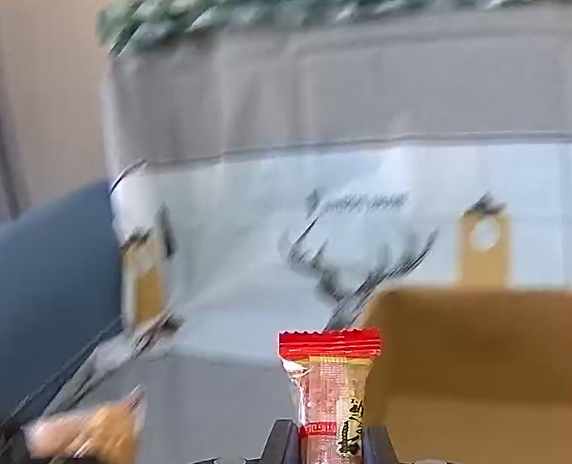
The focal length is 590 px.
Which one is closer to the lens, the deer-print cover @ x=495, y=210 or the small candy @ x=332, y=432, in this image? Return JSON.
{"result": "small candy"}
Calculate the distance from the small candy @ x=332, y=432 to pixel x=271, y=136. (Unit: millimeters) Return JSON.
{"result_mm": 637}
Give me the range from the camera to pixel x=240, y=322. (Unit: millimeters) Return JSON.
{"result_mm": 702}
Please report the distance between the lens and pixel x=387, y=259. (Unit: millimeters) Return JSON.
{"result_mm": 681}
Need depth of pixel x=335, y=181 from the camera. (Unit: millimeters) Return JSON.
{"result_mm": 718}
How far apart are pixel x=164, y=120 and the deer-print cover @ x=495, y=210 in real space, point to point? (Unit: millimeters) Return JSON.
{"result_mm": 441}
